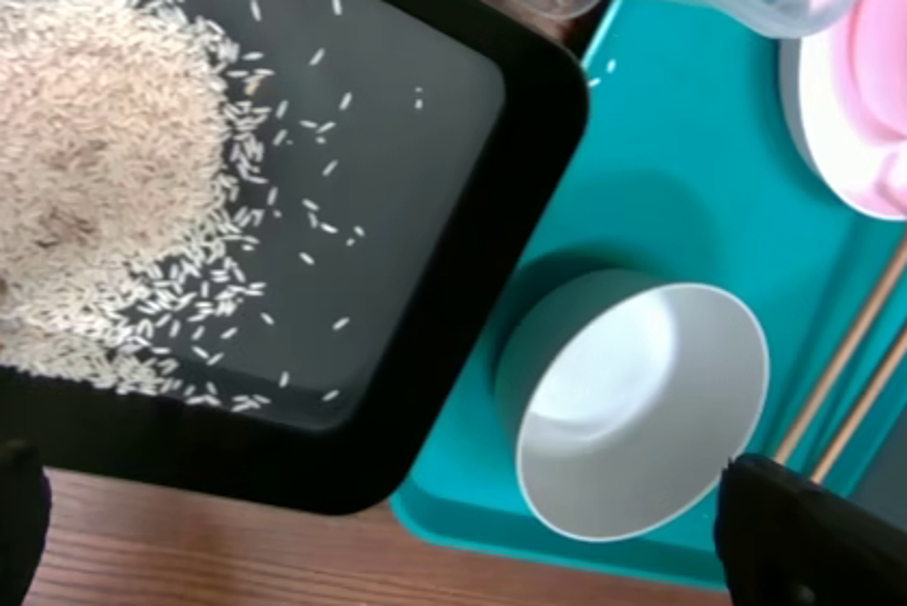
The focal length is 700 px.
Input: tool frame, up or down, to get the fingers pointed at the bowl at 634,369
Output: down
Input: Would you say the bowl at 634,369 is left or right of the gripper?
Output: right
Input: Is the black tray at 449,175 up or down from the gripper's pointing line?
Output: down
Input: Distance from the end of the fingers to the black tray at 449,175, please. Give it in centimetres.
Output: 19.0 cm
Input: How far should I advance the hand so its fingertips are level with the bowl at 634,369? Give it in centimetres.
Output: 20.1 cm
